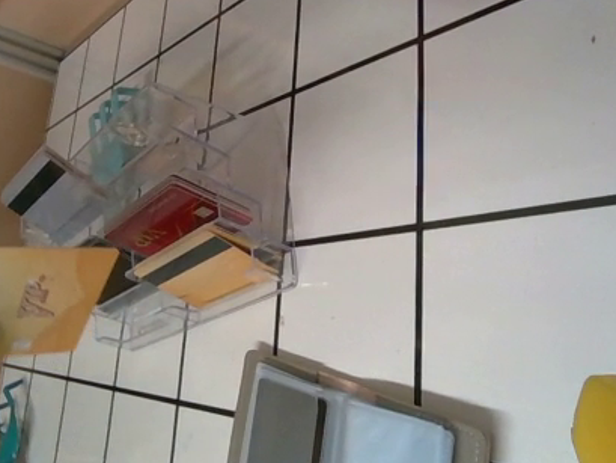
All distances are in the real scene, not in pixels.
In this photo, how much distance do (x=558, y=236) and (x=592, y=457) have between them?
15.7 cm

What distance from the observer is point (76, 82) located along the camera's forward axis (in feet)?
2.331

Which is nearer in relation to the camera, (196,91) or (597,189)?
(597,189)

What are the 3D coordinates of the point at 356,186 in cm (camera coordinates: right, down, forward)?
(2.6, -2.5, 32.3)

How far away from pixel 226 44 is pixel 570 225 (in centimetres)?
30.8

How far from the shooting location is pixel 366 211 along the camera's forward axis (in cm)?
31.3

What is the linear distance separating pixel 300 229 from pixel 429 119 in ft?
0.331

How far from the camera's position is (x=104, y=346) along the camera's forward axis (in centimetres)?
50.8

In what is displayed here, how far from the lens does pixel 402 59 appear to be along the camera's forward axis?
314 millimetres

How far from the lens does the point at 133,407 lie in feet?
1.485

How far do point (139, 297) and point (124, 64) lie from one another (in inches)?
11.67

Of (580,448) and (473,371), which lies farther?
(473,371)

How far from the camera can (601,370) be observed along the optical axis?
0.218m

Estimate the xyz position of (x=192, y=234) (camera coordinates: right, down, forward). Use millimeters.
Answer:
(-65, 1, 332)

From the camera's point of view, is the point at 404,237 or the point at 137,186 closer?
the point at 404,237

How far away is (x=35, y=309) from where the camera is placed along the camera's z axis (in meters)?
0.253

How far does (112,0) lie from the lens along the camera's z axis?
26.96 inches
